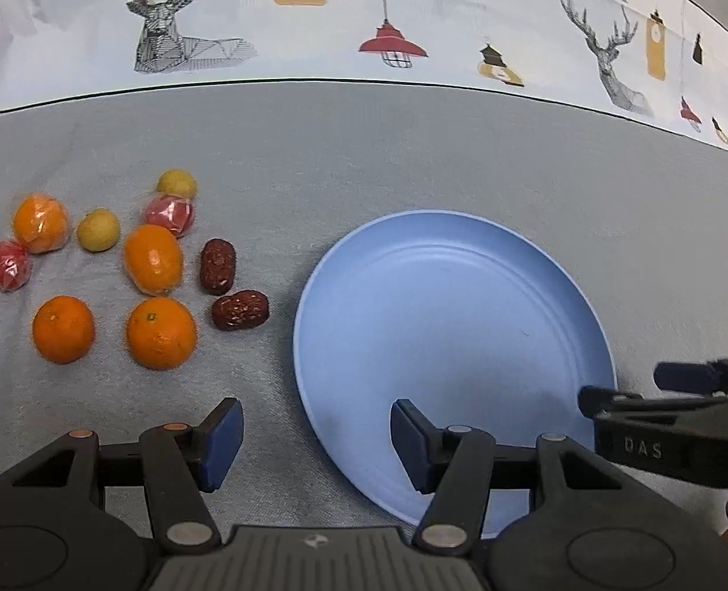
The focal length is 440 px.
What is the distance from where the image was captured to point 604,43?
20.32 inches

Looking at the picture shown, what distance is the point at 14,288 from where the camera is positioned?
0.674 feet

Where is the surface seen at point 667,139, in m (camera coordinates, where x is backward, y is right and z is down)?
(-0.520, 0.479, -0.241)

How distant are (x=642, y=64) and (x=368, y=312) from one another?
0.70 meters

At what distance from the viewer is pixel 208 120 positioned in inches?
12.83

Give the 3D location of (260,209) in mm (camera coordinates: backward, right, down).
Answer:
(-286, -70, -59)

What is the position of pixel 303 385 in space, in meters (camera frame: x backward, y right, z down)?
(-0.208, -0.029, 0.044)

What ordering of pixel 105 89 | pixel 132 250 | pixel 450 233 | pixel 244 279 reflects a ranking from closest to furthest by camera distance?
pixel 132 250, pixel 244 279, pixel 450 233, pixel 105 89

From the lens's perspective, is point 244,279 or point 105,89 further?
point 105,89

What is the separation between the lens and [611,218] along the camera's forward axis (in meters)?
0.36

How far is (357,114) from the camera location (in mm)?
364

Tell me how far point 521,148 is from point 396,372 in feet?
0.91

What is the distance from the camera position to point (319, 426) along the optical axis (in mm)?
203

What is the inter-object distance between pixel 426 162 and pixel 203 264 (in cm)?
20.2

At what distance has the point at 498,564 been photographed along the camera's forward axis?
53 millimetres

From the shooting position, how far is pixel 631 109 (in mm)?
528

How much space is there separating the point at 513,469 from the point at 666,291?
34.7 cm

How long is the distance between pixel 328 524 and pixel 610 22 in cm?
75.3

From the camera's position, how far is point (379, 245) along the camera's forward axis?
258 mm

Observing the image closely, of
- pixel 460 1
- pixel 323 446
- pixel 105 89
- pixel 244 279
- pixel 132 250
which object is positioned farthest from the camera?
pixel 460 1

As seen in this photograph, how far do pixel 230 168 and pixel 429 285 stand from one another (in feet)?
0.55

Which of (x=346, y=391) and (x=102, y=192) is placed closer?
(x=346, y=391)

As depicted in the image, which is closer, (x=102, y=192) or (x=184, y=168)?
(x=102, y=192)
